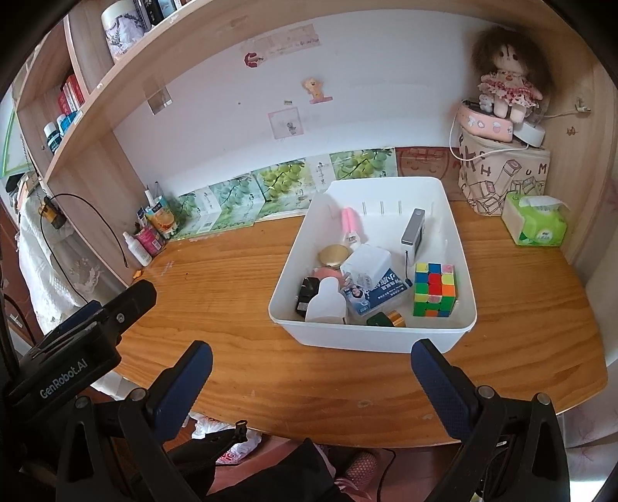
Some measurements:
Q: Need to know if the gold lid located at 333,255 is further from the camera than the grey box located at 413,231.
(1) Yes
(2) No
A: 1
Q: Which one's nearer, the colour cube located at 434,290 or the white bottle located at 326,303?
(1) the colour cube
(2) the white bottle
A: 1
Q: how much farther is the spot at 319,198 compared to the white bin located at 367,340
(1) 193 millimeters
(2) 487 millimeters
(3) 307 millimeters
A: 1
Q: Would you say the spot at 289,214 is behind the spot at 199,406, depth-wise, from the camera's view?
(1) No
(2) Yes
A: 2
